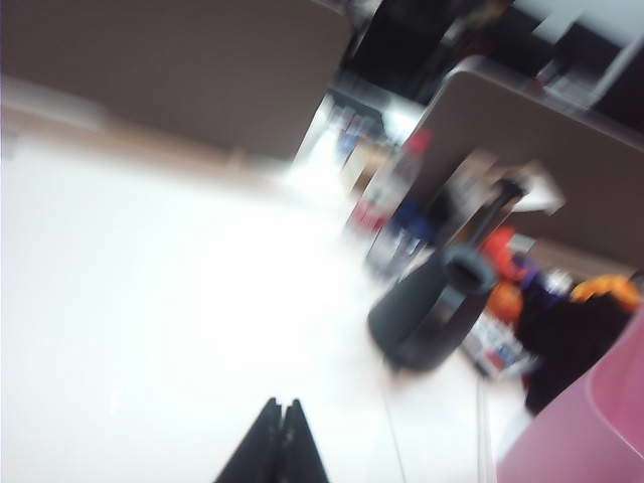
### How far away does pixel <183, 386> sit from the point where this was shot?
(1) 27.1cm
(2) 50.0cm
2

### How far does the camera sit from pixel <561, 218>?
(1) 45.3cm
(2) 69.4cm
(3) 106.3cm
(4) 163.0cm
3

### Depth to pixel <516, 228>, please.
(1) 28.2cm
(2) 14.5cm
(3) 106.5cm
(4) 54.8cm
3

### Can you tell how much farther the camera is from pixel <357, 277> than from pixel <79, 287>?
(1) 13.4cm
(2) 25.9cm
2

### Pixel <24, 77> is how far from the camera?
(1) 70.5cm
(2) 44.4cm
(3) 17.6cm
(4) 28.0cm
1

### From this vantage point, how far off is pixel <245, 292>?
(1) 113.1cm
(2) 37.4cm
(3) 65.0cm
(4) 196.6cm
3

